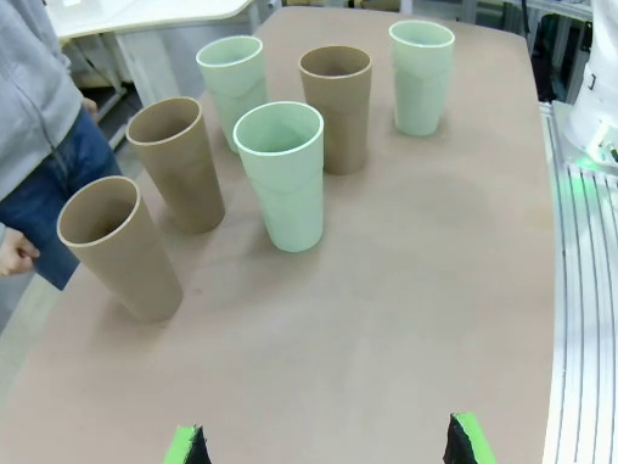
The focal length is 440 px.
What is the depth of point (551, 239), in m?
0.491
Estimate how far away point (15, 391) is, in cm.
47.3
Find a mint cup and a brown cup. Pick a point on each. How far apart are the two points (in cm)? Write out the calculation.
Mint cup: pixel (279, 138), depth ≈ 46.1 cm
Brown cup: pixel (157, 150), depth ≈ 42.9 cm
Difference across the image ≈ 12.8 cm
Depth difference = 46.1 − 42.9 = 3.2 cm
Distance = √(difference across the image² + depth difference²) = √(12.8² + 3.2²) = 13.2 cm
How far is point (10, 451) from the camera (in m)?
0.432
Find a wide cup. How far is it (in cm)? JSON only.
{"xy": [123, 235], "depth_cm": 36.9}
